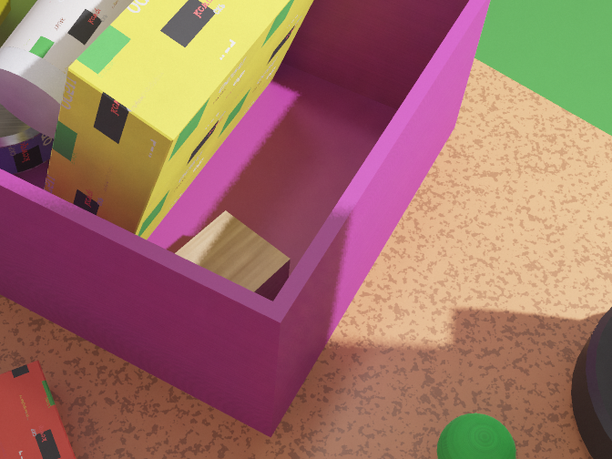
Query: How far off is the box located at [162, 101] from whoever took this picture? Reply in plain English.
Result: 440mm, roughly.
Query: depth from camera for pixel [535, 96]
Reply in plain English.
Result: Approximately 676mm.
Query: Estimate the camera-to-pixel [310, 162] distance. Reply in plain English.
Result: It's about 623mm away.
